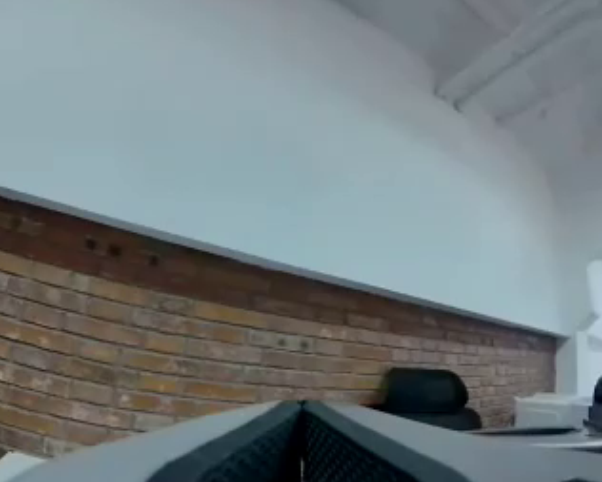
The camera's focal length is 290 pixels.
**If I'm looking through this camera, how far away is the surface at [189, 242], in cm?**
~76.2 centimetres

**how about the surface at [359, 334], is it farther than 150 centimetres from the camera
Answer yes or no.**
no

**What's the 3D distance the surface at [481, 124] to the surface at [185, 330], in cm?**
~232.8 centimetres

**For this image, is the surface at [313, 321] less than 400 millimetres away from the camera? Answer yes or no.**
no

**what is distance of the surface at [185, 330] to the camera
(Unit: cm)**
~78.7 centimetres

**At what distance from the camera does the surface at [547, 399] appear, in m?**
~1.103 metres

